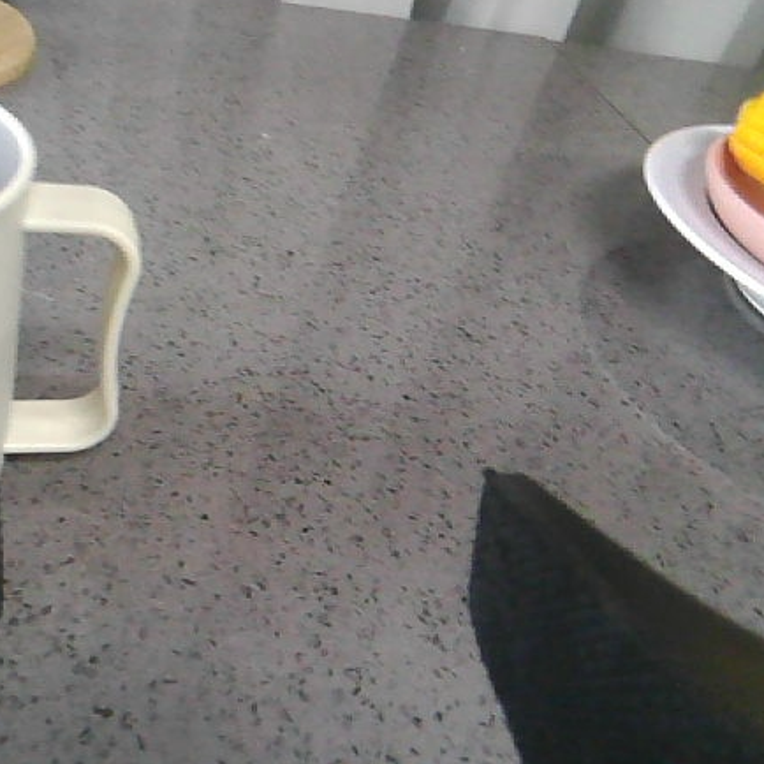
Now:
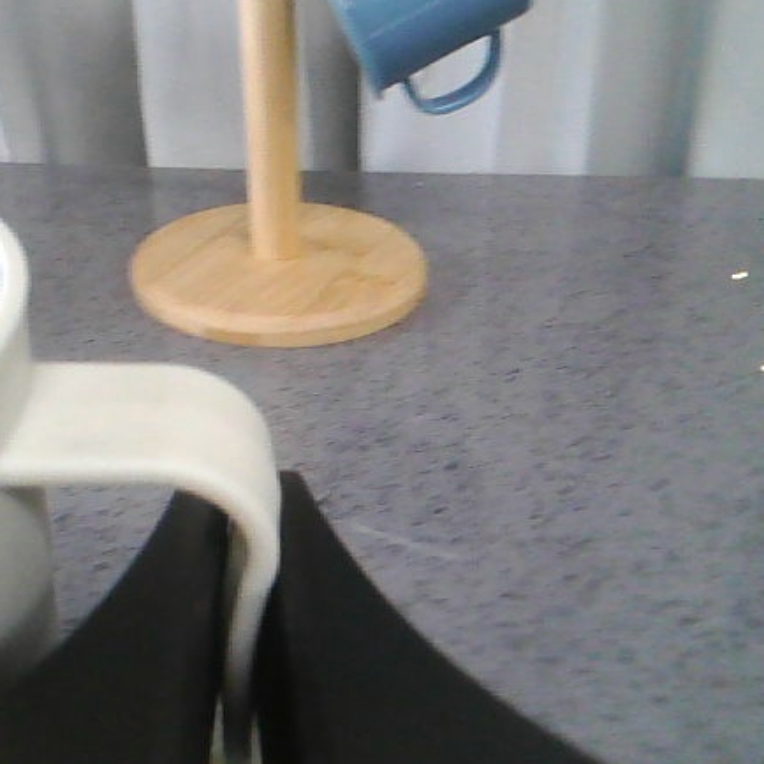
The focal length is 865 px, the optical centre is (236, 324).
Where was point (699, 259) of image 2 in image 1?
[255, 63]
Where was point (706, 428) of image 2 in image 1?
[204, 170]
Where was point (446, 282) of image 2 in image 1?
[51, 61]
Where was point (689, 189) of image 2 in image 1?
[274, 11]
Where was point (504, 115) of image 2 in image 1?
out of view
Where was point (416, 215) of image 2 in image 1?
[45, 7]
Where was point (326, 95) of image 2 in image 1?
out of view
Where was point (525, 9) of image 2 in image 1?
out of view
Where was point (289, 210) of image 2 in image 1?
out of view
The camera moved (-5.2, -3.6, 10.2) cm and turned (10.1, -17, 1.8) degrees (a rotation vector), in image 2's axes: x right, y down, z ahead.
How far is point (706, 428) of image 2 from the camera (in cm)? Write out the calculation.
Match in image 1: (204, 170)
Lens distortion: small
Corrected for the turn = (204, 170) rotated by (-10.1, 17, -1.8) degrees = (462, 320)
Parallax in x = 462 - 706 = -244 px
Pixels from centre = 462 - 236 = 226 px
Depth = (focal length · move right - pixels from centre · move ahead) / parallax = (865 · (-5.2) - 226 · 10.2) / (-244) = (-4498 - 2305.2) / (-244) = -6803.2 / (-244) = 27.9 cm
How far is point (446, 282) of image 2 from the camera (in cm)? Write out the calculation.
Match in image 1: (51, 61)
Lens distortion: small
Corrected for the turn = (51, 61) rotated by (-10.1, 17, -1.8) degrees = (308, 227)
Parallax in x = 308 - 446 = -138 px
Pixels from centre = 308 - 236 = 72 px
Depth = (focal length · move right - pixels from centre · move ahead) / parallax = (865 · (-5.2) - 72 · 10.2) / (-138) = (-4498 - 734.4) / (-138) = -5232.4 / (-138) = 37.9 cm
